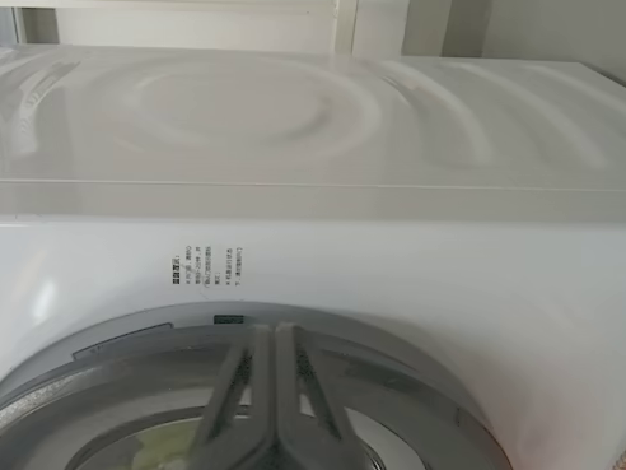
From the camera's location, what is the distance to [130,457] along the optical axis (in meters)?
0.49

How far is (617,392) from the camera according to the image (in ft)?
1.60

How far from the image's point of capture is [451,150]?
510 mm

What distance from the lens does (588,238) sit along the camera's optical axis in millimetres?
414

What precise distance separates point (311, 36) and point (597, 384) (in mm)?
869

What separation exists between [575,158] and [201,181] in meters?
0.30

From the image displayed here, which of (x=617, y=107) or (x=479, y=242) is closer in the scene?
(x=479, y=242)

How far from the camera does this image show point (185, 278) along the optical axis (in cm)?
39.7

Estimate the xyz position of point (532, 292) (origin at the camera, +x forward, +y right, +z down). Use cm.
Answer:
(43.0, 14.6, 3.9)

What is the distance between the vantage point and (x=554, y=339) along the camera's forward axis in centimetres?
45.4

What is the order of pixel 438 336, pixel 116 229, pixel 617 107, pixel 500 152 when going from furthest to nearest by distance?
pixel 617 107 > pixel 500 152 > pixel 438 336 > pixel 116 229

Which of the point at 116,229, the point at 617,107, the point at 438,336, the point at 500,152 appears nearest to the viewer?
the point at 116,229

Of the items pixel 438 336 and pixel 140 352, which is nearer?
pixel 140 352

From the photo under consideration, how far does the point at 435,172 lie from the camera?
472mm

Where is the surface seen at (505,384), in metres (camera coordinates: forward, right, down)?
(0.470, 0.141, 0.110)

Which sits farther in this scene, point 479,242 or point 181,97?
point 181,97

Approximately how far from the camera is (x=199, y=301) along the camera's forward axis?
407 mm

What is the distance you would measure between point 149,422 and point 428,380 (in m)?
0.20

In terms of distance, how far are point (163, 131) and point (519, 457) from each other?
1.285ft

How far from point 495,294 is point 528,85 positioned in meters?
0.34

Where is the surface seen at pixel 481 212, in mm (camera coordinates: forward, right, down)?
(421, 110, -14)

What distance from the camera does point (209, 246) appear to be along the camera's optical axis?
389mm

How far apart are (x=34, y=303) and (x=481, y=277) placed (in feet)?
0.97
